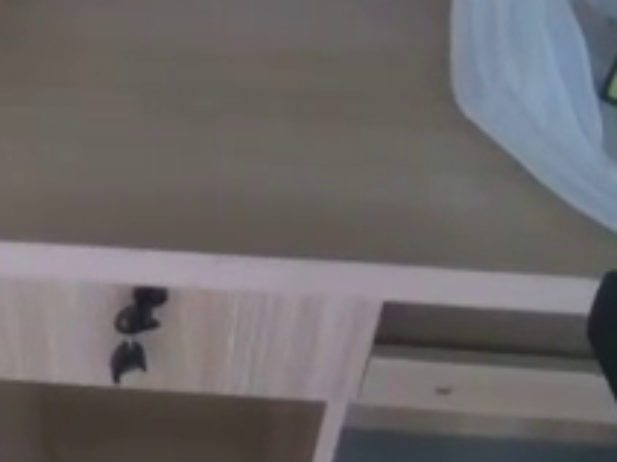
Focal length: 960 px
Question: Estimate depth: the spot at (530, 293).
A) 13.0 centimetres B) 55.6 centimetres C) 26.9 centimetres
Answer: B

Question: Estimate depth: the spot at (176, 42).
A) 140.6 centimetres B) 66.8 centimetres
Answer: B

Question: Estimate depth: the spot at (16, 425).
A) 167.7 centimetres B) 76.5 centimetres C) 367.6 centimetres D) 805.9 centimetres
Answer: B

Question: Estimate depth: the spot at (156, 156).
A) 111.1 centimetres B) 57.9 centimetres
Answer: B

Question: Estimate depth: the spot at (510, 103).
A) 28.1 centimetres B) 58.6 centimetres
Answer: B

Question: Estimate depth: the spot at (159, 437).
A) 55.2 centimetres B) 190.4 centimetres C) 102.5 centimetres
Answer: C

